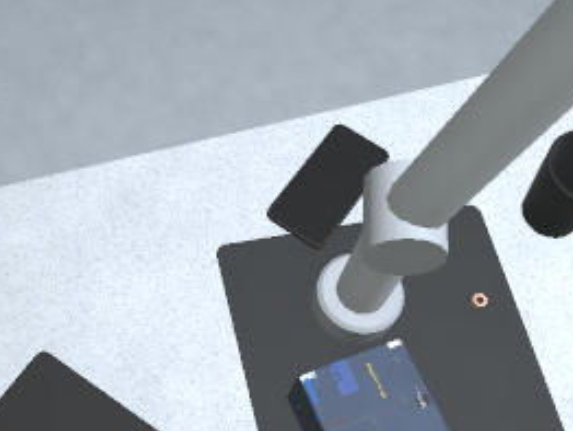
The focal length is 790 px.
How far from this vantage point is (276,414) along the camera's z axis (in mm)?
719

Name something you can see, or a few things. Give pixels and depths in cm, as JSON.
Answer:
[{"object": "phone", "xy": [326, 187], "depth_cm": 83.8}]

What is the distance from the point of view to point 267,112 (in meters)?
1.950

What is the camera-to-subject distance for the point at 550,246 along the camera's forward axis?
0.853 m

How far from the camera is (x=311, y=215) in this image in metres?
0.819
